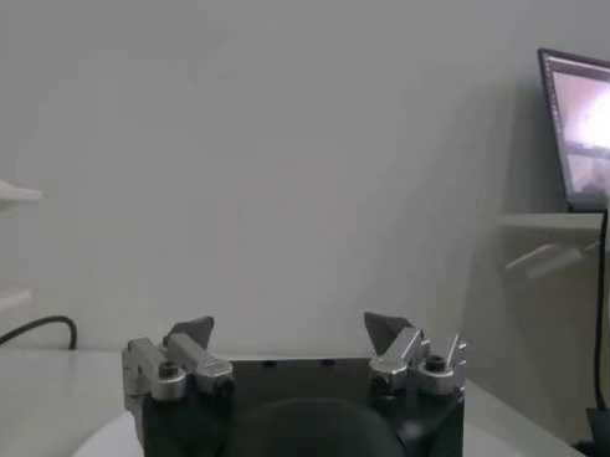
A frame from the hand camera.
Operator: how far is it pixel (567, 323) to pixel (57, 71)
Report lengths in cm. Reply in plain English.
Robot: Going straight from pixel (567, 323) to pixel (57, 71) covers 84.8cm.
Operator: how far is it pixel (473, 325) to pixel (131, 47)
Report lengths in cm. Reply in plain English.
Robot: Going straight from pixel (473, 325) to pixel (131, 47) covers 63.9cm.
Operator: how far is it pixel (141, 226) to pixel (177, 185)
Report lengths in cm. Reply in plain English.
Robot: Going straight from pixel (141, 226) to pixel (177, 185) covers 7.2cm.
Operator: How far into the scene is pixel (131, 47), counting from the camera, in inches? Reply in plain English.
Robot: Looking through the camera, pixel (131, 47) is about 20.3in away.
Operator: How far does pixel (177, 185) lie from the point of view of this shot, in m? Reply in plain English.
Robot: Relative to the camera, pixel (177, 185) sits at a depth of 0.537m.
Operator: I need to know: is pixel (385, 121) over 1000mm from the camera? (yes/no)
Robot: No.
